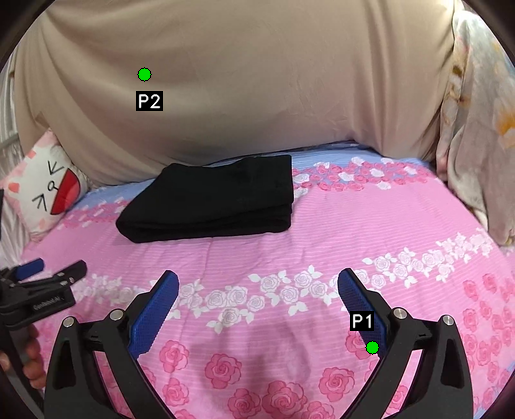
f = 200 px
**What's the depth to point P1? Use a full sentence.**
By my estimate, point P1 is 2.4 in from the camera.

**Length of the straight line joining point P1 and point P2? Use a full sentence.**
Measured in 3D, the distance from point P1 to point P2 is 20.0 in.

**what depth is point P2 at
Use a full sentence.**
Seen from the camera, point P2 lies at a depth of 11.2 in.

